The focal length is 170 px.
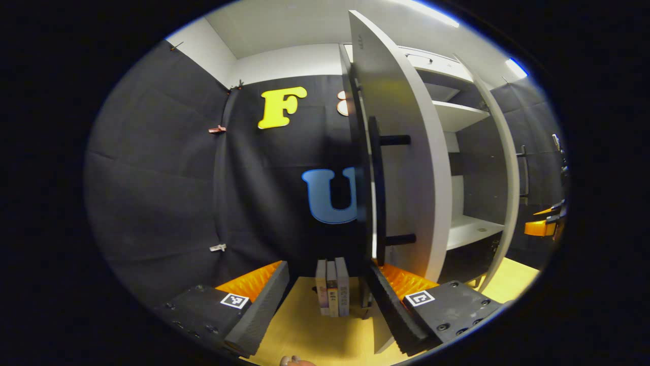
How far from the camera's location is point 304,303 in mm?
525

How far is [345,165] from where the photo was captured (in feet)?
2.806

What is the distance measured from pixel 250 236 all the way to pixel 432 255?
87.7 cm

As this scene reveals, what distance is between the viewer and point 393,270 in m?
0.111

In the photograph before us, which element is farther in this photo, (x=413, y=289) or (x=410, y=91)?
(x=410, y=91)

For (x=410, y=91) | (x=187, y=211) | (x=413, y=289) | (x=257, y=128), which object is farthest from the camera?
(x=257, y=128)

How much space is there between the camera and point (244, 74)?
917 millimetres

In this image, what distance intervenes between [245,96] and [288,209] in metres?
0.839

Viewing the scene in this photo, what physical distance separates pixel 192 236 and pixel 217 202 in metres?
0.253

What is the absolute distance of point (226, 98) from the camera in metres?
0.727

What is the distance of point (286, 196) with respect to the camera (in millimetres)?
836

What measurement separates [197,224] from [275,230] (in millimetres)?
421

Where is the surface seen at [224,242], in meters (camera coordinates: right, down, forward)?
(-0.537, 0.354, 0.710)

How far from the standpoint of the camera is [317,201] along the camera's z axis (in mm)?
862

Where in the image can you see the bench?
(310, 335)

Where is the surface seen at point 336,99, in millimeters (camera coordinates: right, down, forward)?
(75, -581, 856)

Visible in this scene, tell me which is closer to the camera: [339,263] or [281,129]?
[339,263]

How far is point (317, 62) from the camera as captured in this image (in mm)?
924
